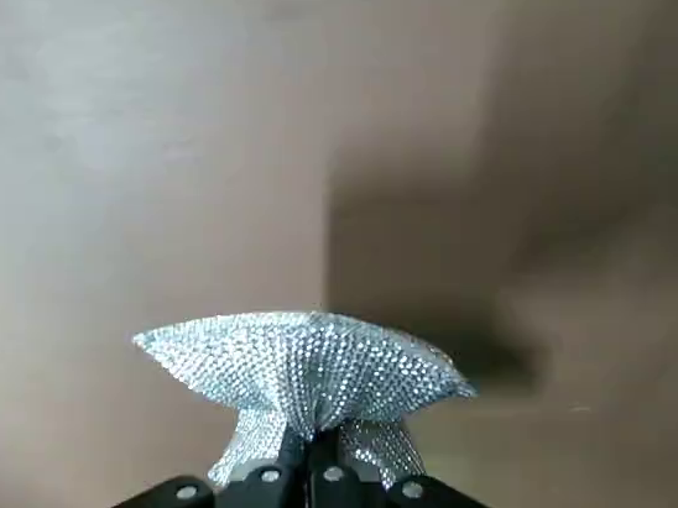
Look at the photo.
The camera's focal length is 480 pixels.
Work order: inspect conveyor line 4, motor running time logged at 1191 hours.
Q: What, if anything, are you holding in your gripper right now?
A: A shiny silver textured cloth
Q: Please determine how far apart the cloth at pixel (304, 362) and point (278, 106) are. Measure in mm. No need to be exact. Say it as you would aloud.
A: seventy-three millimetres
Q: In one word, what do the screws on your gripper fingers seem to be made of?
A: Metal
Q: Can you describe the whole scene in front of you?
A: My black gripper is at the bottom of the view, pinching a silvery, sparkling piece of material that fans out above the fingertips. Behind it is a plain brownish-grey surface with a dark shadow on the right side. Nothing else stands out in view.
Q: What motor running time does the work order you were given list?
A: The work order lists a motor running time of 1191 hours.
